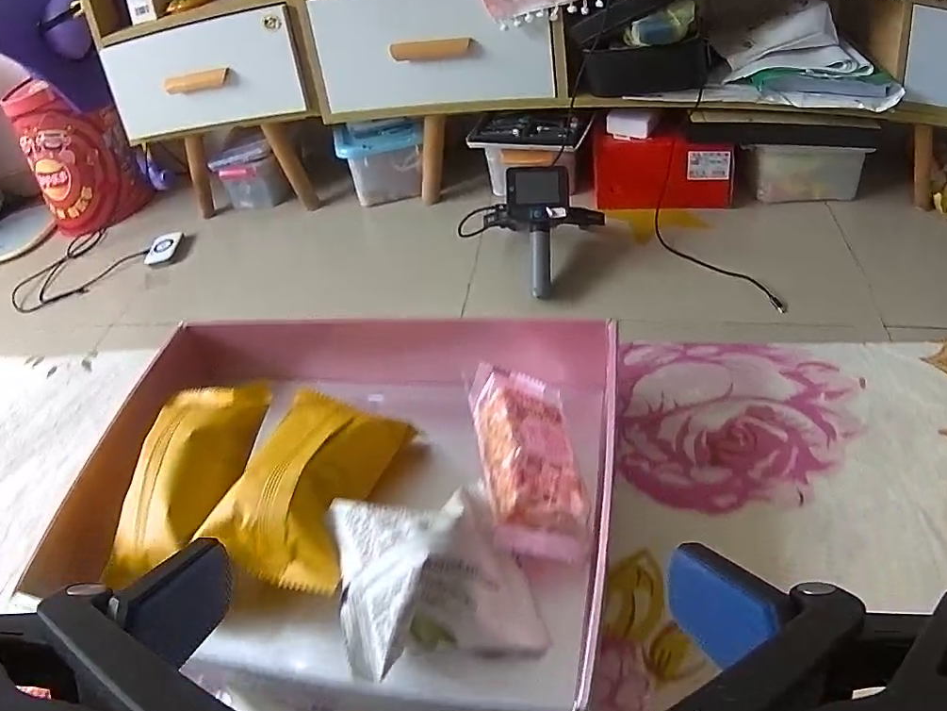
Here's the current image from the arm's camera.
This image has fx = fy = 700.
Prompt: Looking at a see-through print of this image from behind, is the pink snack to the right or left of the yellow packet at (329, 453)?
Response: Left.

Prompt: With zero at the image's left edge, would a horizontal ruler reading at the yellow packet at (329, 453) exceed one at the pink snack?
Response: No.

